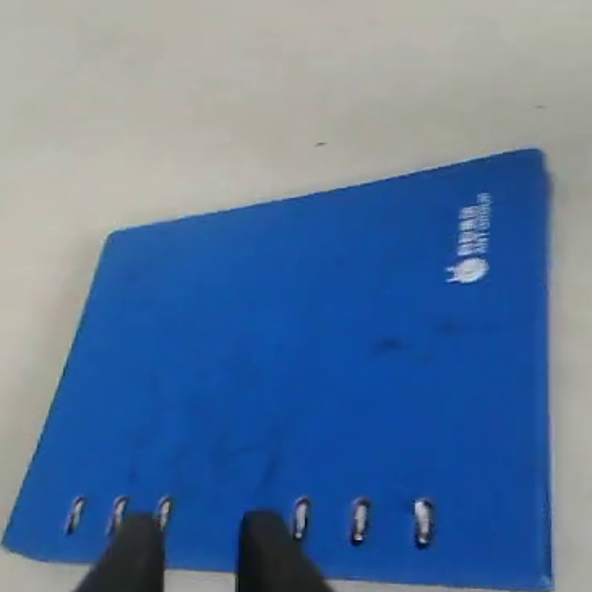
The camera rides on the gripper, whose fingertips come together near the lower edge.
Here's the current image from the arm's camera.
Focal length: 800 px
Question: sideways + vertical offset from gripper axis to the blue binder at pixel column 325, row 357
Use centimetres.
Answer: Right: 4.5 cm and down: 2.4 cm

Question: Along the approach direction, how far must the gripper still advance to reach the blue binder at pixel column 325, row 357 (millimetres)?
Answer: Around 154 mm

